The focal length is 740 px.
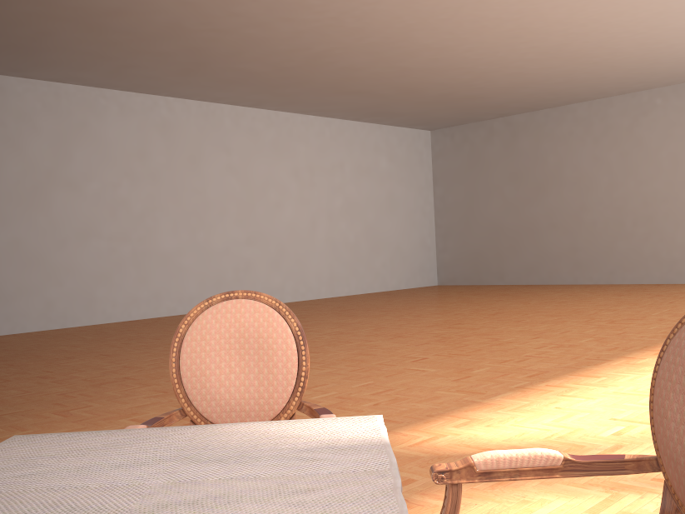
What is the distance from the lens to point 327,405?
4916 mm

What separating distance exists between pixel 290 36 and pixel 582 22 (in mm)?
4033

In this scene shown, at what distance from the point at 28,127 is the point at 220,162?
12.1 feet

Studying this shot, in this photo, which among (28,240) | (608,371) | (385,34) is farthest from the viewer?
(28,240)

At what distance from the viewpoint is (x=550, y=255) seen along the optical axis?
55.5 feet

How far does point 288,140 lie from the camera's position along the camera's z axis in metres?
15.7

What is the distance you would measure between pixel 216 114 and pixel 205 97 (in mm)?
566

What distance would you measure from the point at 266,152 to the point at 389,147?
3903 mm

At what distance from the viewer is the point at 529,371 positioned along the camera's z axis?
19.0ft

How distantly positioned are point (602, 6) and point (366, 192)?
8447 millimetres

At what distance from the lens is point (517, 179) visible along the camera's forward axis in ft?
57.3

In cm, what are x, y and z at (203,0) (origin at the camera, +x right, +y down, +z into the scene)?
(-161, -296, 870)

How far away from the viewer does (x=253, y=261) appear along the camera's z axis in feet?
49.0

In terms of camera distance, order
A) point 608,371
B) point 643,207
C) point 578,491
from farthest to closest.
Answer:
1. point 643,207
2. point 608,371
3. point 578,491

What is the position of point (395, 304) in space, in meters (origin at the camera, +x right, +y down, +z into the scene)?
(0.97, 0.87, 13.44)

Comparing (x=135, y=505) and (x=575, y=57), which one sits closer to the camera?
(x=135, y=505)

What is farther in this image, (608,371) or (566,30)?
(566,30)

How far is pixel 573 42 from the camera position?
37.0ft

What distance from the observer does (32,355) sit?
28.3 feet

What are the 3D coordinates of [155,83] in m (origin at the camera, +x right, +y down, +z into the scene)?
(-3.16, -2.92, 12.62)

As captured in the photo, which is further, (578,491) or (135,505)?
(578,491)

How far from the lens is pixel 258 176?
49.6ft

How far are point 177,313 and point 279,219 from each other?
122 inches
